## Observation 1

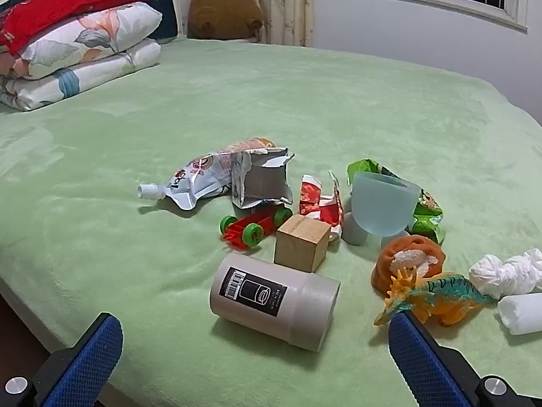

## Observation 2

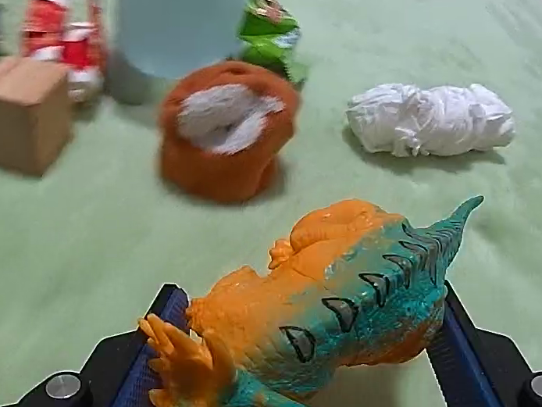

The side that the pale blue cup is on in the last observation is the left.
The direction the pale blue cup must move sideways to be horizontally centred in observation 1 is left.
